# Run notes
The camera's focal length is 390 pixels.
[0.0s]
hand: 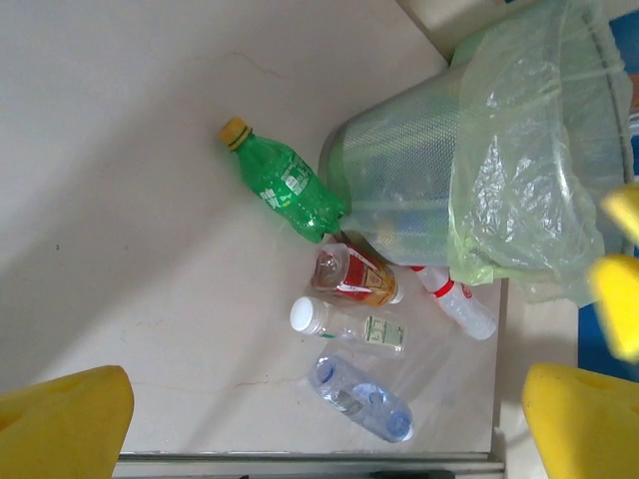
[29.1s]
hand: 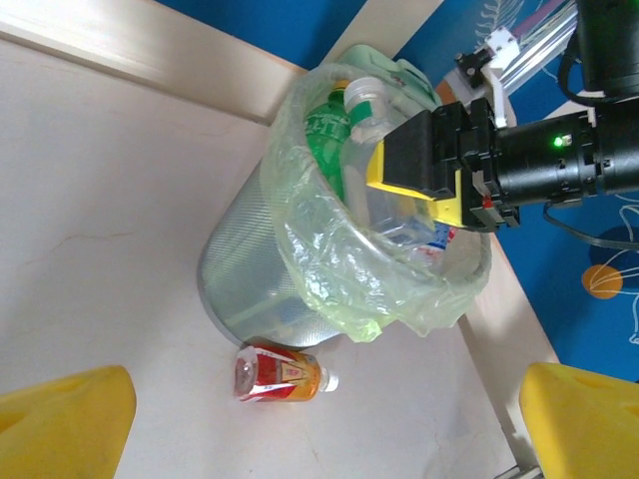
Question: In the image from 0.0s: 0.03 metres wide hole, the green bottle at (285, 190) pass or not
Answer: No.

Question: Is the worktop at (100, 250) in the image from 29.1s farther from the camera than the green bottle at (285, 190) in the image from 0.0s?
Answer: Yes.

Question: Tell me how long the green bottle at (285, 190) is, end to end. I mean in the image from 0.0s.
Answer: 0.161 metres.

